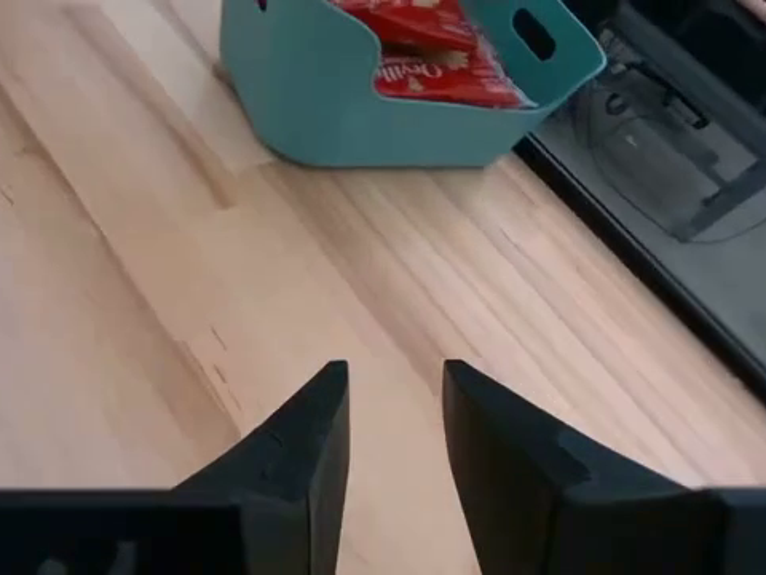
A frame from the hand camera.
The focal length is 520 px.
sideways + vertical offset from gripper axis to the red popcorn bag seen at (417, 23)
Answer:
Move the gripper 1.2 inches right and 4.0 inches up.
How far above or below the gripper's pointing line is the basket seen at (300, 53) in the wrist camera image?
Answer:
3.1 inches up in the wrist view.
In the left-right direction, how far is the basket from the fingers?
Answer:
About 1.6 inches left, I think.
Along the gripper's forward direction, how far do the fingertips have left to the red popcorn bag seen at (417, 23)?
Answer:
The red popcorn bag seen at (417, 23): 11.4 inches.
